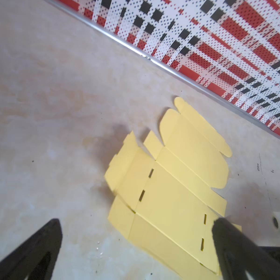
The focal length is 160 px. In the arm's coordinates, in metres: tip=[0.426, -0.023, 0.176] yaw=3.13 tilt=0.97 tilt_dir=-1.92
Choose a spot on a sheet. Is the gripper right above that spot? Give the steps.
Sheet: pixel (172, 189)
Spot straight below the gripper: (86, 221)
Gap right in the picture: about 0.157 m
Gap up in the picture: about 0.050 m
Picture right, in the arm's axes = (cos(yaw), sin(yaw)) = (cos(3.13), sin(3.13)) = (-1.000, 0.012)
Picture up, in the arm's axes = (-sin(yaw), cos(yaw)) = (-0.012, -1.000)
Move = gap right * picture right + gap up * picture up = 0.157 * (-1.000, 0.012) + 0.050 * (-0.012, -1.000) = (-0.158, -0.048) m
New position = tip + move = (0.426, -0.023) + (-0.158, -0.048) = (0.268, -0.071) m
Length of the move = sqrt((-0.158)^2 + (-0.048)^2) = 0.165 m
Lined up (within 0.02 m)? 0.165 >= 0.02, so no
